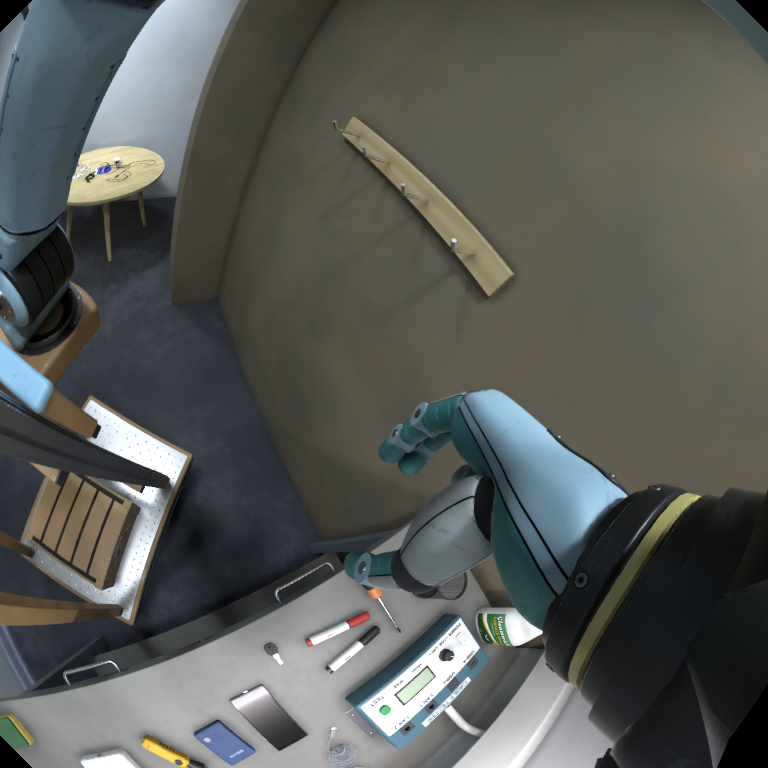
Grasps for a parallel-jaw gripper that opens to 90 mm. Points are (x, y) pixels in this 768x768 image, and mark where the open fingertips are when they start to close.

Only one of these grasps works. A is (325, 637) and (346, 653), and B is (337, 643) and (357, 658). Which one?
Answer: B

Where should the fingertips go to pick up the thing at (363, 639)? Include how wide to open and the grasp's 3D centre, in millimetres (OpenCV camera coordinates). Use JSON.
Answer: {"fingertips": [[342, 639], [359, 657]], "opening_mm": 55, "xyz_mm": [-62, 498, 440]}

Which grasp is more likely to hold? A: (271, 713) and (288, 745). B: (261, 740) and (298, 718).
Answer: B

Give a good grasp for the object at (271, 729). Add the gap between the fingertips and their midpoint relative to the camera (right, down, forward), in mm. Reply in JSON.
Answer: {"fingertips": [[249, 728], [290, 709]], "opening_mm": 90, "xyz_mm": [-198, 583, 291]}

